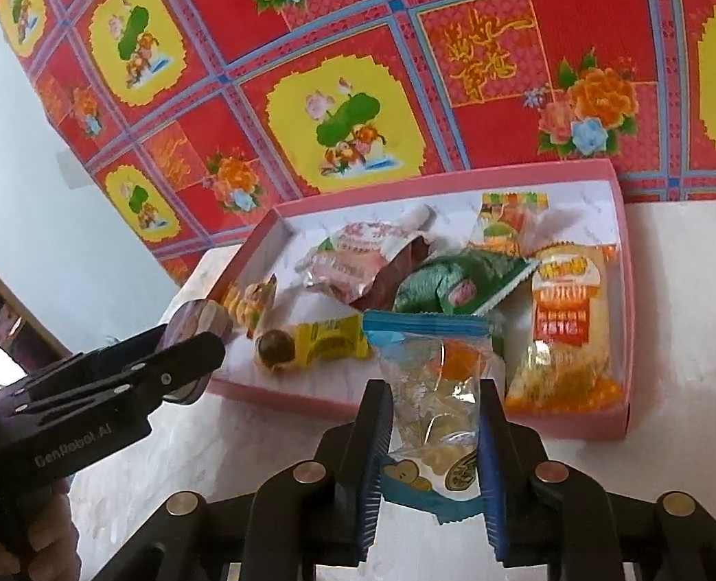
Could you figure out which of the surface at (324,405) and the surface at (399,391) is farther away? surface at (324,405)
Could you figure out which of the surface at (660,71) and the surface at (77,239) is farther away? surface at (77,239)
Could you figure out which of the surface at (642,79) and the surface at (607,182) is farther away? surface at (607,182)
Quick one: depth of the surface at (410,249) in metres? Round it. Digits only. 0.25
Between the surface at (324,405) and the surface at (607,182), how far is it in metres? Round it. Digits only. 0.21
